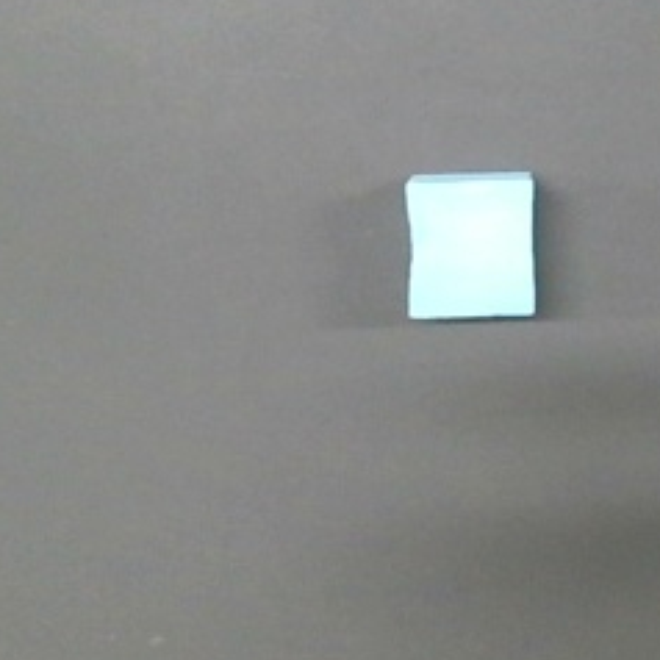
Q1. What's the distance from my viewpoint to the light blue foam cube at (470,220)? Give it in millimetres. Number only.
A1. 483

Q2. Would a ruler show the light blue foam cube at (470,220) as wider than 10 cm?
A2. No

